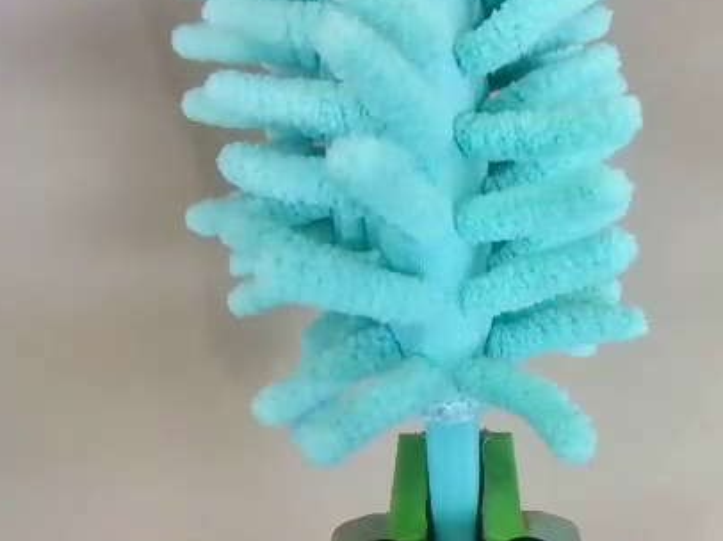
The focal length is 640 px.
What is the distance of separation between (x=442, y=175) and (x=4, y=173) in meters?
0.164

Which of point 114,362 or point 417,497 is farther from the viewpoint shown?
point 114,362

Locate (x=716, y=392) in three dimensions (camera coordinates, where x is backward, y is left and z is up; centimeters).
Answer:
(-30.5, -19.1, -6.4)

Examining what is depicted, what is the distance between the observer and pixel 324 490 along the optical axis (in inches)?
10.11

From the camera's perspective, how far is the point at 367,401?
0.331ft

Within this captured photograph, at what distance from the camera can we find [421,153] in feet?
0.300

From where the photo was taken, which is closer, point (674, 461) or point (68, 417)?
point (68, 417)

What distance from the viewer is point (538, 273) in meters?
0.098

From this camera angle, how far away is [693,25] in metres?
0.241

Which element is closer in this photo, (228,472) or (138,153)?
(138,153)

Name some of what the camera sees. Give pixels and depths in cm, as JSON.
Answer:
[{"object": "teal duster", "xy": [424, 141], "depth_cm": 9.1}]

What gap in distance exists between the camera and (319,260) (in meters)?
0.099

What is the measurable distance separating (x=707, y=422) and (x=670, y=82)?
0.188 m

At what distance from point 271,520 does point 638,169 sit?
0.706 ft

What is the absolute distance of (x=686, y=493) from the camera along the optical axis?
0.323m

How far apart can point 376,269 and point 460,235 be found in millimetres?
14

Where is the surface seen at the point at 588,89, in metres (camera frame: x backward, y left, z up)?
(-0.093, -0.034, 0.029)

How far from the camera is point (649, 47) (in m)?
0.238
